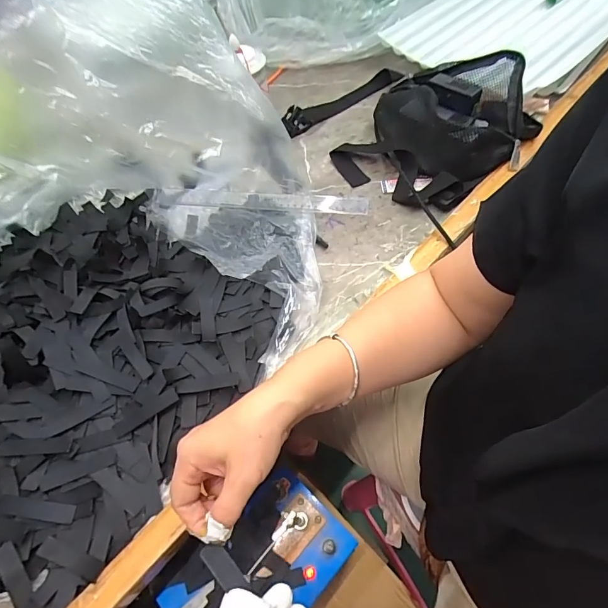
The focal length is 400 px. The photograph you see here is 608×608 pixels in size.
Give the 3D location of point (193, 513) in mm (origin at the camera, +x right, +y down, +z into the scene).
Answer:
(-83, 158, 301)

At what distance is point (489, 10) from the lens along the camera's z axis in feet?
2.63

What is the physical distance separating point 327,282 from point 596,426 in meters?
0.34

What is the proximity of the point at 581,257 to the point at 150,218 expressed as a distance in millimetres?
535

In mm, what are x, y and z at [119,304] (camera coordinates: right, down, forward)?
(-219, 0, 471)

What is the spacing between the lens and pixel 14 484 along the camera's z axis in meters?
0.38

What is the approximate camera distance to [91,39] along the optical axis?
1.387 ft

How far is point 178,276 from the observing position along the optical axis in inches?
19.96

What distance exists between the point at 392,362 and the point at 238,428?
0.474ft

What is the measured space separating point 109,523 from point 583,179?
17.75 inches

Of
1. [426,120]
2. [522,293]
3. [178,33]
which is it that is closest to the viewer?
[522,293]

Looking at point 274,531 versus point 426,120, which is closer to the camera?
point 274,531

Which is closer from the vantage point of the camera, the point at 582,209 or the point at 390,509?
the point at 582,209

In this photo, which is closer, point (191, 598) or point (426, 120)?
point (191, 598)

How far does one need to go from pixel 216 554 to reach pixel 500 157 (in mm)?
587

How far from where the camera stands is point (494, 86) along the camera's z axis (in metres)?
0.64

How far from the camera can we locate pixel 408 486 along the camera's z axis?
0.51 m

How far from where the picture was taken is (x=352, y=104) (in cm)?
71.5

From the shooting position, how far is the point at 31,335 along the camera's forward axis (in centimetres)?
43.5

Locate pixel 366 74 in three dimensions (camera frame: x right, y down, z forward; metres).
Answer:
(0.120, -0.438, 0.755)

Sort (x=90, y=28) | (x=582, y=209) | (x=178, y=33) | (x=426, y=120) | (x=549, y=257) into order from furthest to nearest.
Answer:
(x=426, y=120), (x=178, y=33), (x=90, y=28), (x=549, y=257), (x=582, y=209)

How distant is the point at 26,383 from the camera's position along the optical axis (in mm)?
425

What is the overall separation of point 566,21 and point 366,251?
2.367ft
